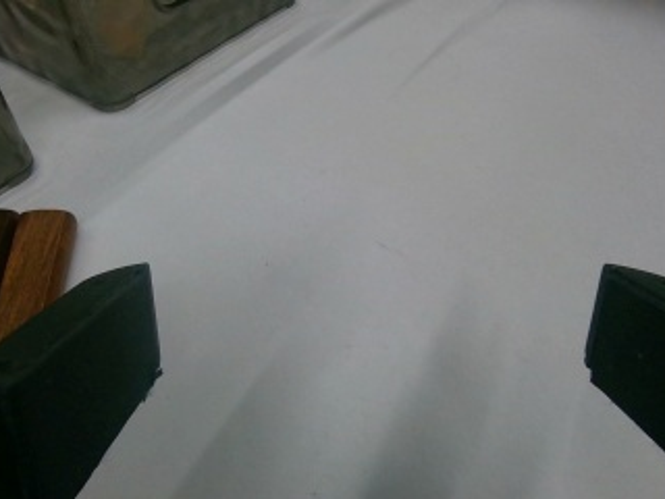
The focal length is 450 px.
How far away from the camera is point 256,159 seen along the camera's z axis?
0.613 ft

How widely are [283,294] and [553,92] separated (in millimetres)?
196

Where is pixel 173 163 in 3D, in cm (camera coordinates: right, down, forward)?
(-6.3, -3.4, 17.9)

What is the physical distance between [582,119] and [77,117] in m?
0.242

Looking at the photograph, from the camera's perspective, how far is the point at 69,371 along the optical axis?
2.47 inches

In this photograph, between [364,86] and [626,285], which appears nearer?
[626,285]

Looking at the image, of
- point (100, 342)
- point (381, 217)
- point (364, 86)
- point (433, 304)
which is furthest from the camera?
point (364, 86)

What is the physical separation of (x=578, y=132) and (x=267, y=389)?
0.650ft

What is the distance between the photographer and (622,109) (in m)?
0.243

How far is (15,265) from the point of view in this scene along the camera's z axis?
0.433ft

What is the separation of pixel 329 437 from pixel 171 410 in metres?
0.044

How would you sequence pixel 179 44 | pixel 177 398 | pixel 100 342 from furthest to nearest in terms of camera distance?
pixel 179 44, pixel 177 398, pixel 100 342

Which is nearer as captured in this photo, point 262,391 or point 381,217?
point 262,391

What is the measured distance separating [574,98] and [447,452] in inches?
8.22

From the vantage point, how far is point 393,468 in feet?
0.393

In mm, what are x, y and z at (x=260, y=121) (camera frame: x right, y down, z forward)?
(-32, -57, 202)

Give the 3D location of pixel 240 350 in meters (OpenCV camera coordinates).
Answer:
(-0.028, 0.030, 0.135)

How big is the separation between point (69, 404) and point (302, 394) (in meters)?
0.075

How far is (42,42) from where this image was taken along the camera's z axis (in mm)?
180

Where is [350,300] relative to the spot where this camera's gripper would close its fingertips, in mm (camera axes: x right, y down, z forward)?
(-3, 9, 37)

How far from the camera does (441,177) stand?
19.3 cm

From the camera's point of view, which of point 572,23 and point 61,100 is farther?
point 572,23

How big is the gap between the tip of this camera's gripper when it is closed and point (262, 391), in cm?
4.7

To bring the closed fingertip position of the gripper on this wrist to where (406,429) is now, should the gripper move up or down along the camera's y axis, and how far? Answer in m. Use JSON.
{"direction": "down", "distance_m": 0.043}

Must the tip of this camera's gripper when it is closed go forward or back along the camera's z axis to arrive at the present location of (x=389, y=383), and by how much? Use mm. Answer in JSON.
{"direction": "forward", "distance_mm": 21}

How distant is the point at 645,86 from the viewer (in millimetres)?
262

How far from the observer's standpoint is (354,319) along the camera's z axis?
146 mm
